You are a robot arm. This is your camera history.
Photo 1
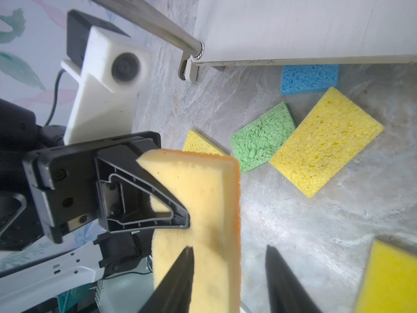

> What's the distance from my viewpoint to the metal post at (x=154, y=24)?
It's about 0.247 m away.
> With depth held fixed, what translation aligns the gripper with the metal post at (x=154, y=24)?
0.101 m left and 0.132 m up to line up with the metal post at (x=154, y=24).
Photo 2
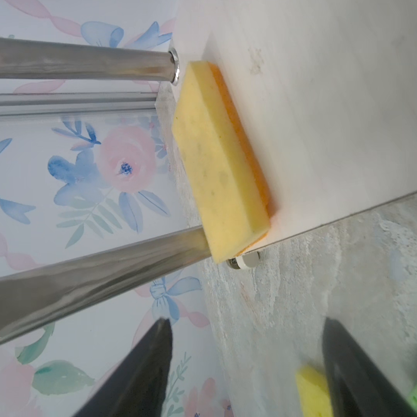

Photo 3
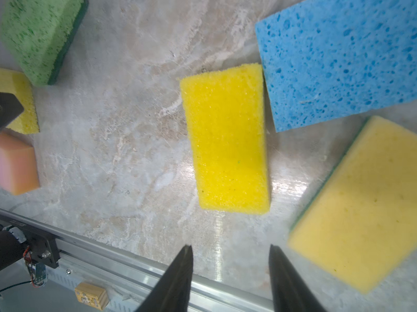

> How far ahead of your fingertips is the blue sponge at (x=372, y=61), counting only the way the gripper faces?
0.060 m ahead.
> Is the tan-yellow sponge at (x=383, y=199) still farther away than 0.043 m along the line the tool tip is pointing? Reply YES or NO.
NO
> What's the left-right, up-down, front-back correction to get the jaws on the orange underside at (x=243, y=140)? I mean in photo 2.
Travel 0.000 m left, 0.038 m up and 0.098 m forward.
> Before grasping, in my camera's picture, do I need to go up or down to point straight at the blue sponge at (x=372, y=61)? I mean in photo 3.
Shift up, then it points at the blue sponge at (x=372, y=61).
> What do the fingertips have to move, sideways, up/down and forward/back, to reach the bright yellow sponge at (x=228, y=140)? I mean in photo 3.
Move 0.001 m left, 0.032 m up and 0.076 m forward.
